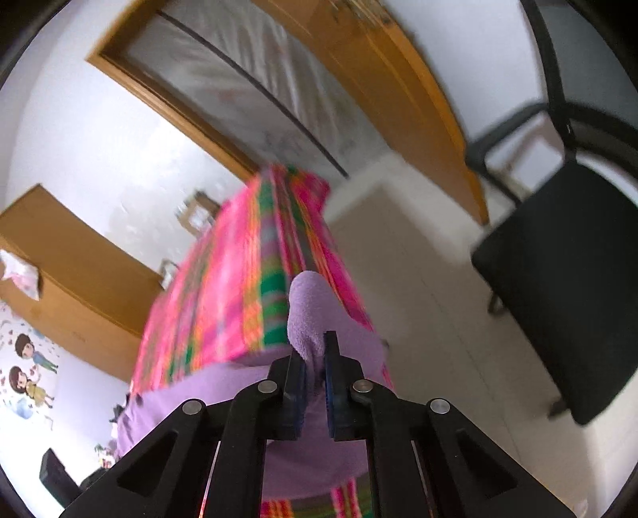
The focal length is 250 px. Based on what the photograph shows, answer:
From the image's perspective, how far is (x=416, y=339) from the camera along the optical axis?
82.1 cm

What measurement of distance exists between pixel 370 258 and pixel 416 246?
0.237 metres

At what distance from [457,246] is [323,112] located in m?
1.172

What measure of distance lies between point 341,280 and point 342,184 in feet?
4.866

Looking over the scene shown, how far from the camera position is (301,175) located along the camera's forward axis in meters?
0.668

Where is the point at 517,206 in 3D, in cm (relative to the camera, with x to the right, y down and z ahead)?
(43.7, -14.9, 39.2)

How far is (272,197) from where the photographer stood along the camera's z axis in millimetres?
446

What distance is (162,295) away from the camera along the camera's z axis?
0.748 meters

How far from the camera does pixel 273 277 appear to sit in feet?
0.927

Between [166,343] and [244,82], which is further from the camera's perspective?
[244,82]

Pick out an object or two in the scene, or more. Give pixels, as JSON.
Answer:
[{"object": "black office chair", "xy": [558, 287]}]

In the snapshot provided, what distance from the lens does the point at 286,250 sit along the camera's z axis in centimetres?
32.7

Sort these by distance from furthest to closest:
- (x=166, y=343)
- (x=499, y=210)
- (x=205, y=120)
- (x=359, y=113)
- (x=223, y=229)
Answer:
(x=359, y=113) → (x=205, y=120) → (x=499, y=210) → (x=223, y=229) → (x=166, y=343)

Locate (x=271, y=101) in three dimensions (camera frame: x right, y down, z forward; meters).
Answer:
(-0.287, -1.074, 1.243)

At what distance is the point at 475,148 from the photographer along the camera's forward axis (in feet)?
1.101

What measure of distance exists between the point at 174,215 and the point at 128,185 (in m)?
0.384

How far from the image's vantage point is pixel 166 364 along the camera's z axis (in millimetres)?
408

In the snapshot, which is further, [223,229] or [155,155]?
[155,155]
